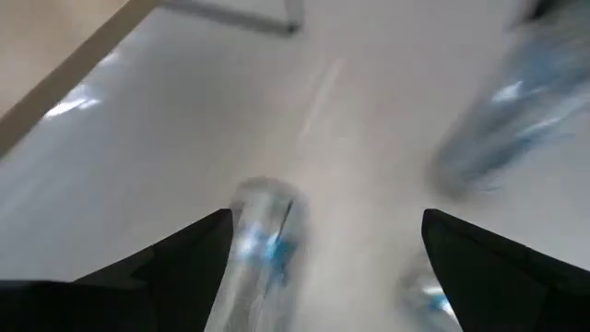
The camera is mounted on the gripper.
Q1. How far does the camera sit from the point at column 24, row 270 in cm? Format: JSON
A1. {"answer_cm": 22.7}

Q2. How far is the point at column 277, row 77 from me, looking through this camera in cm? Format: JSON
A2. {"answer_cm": 31.8}

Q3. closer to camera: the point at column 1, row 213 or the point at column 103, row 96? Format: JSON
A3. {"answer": "point at column 1, row 213"}

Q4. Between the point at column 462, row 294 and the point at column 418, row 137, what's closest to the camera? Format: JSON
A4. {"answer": "point at column 462, row 294"}

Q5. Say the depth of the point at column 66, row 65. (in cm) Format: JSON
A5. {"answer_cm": 13.0}

